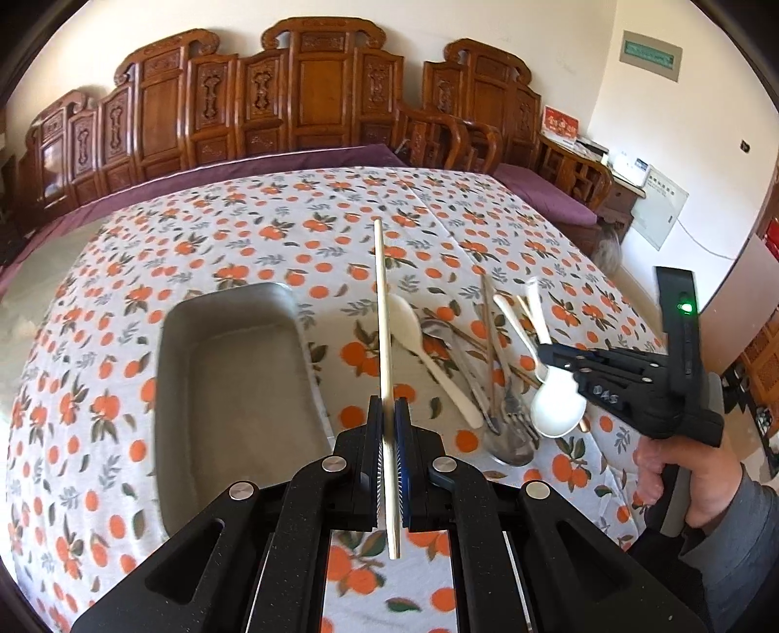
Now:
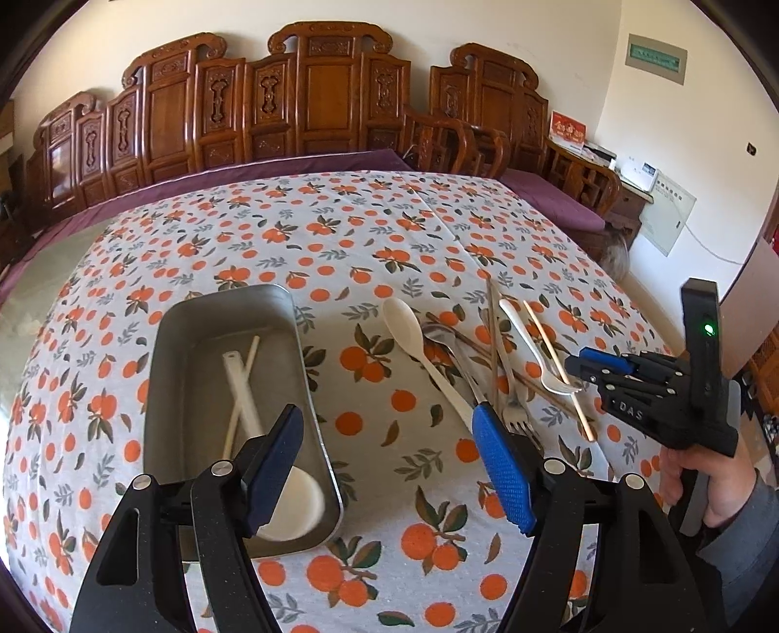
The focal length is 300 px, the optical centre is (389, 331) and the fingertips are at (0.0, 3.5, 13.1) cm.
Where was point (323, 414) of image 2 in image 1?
[326, 409]
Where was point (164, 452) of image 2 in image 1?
[171, 451]
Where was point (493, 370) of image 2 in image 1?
[489, 363]
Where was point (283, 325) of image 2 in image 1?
[285, 323]
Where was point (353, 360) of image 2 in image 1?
[354, 356]
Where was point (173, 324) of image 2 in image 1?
[175, 323]
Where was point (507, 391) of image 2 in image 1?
[503, 384]
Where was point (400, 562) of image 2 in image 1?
[406, 549]
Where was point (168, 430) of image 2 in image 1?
[173, 429]
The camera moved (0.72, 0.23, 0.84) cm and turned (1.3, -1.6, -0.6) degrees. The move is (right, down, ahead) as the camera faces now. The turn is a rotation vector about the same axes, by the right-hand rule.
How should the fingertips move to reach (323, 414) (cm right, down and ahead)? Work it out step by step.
In image 1: (326, 409)
Lens distortion: too large to triangulate
Depth ≈ 22.7 cm
Right of the camera ≈ -5.2 cm
Down from the camera ≈ 6.6 cm
Offset = (right, down, depth) - fingertips = (-5.2, 6.6, 22.7) - (0.0, 3.5, 13.1) = (-5.2, 3.1, 9.6) cm
Is that point where the fingertips would close? no
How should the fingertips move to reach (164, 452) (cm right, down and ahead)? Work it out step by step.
In image 1: (171, 451)
Lens distortion: too large to triangulate
Depth ≈ 15.4 cm
Right of the camera ≈ -15.8 cm
Down from the camera ≈ 8.5 cm
Offset = (right, down, depth) - fingertips = (-15.8, 8.5, 15.4) - (0.0, 3.5, 13.1) = (-15.8, 5.0, 2.3) cm
Is that point where the fingertips would close? no
